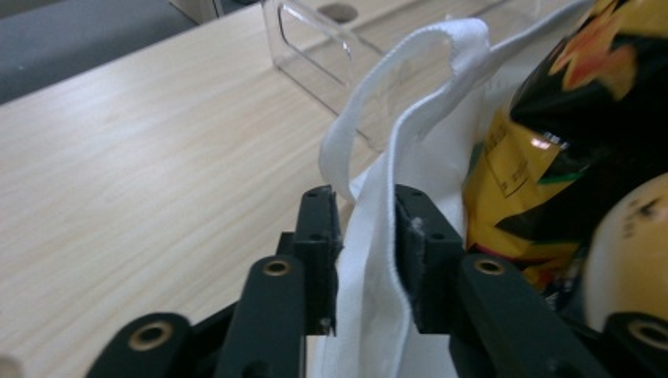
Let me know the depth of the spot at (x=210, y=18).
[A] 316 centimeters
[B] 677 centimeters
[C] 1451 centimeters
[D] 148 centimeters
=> D
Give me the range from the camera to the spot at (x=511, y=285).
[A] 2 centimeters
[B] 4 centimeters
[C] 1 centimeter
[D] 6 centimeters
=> D
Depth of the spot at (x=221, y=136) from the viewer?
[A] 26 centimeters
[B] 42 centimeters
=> A
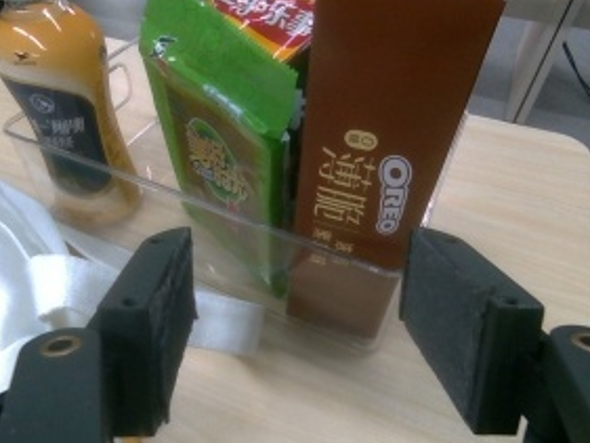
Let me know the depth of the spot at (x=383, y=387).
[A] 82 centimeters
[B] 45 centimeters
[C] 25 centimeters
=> C
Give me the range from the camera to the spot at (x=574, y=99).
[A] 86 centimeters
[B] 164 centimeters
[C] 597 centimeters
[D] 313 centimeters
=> B
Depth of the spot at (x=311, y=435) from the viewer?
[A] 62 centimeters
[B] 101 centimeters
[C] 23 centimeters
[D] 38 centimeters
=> C
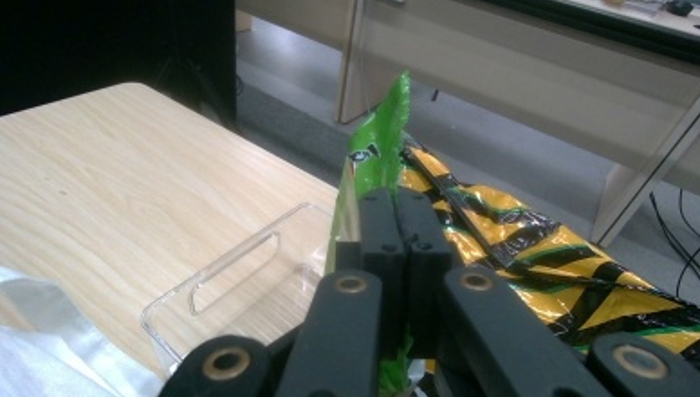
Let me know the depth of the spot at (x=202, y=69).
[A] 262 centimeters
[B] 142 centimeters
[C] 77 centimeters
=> B
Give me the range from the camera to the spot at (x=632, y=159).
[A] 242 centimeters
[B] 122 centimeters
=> B
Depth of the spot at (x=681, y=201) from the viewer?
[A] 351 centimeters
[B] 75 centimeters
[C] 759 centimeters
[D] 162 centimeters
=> D
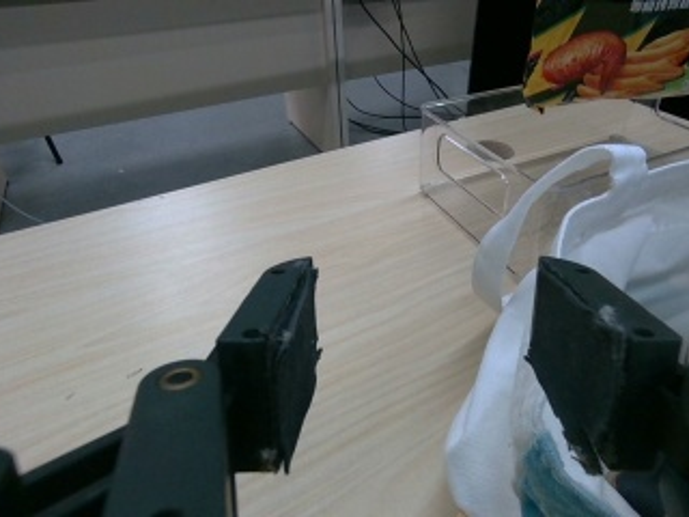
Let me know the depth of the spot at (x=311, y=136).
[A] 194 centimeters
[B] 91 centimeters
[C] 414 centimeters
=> A
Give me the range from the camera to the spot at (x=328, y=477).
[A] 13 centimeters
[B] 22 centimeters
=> B
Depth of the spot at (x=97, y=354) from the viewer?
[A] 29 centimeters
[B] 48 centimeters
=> A
